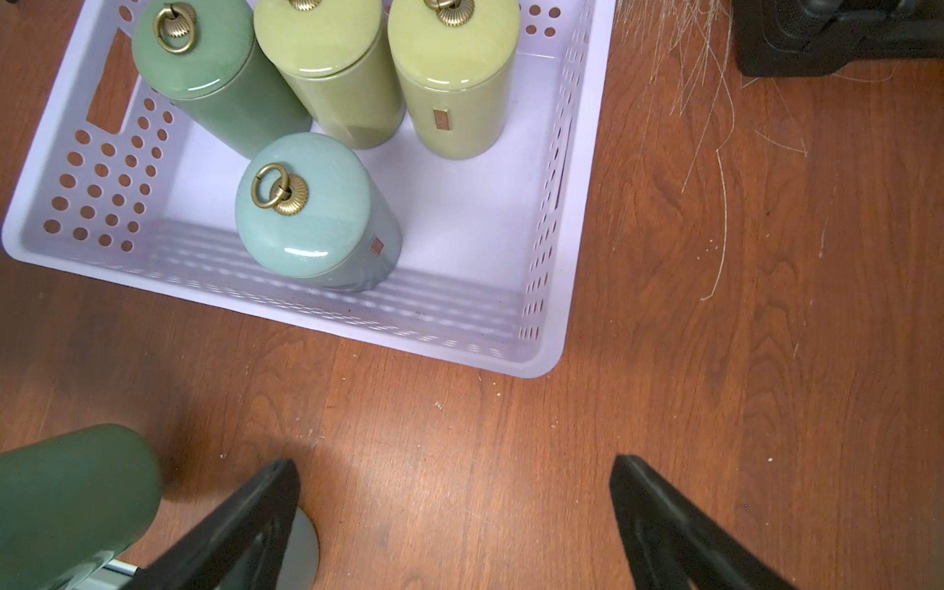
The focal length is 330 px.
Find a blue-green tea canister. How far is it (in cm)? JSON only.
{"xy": [316, 222], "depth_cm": 17.6}
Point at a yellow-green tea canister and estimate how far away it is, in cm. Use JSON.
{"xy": [454, 40], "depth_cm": 18.6}
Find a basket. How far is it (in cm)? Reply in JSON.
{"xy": [119, 212], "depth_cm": 24.8}
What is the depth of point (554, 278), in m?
0.175
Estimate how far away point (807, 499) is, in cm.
22.8
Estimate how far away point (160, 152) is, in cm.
27.2
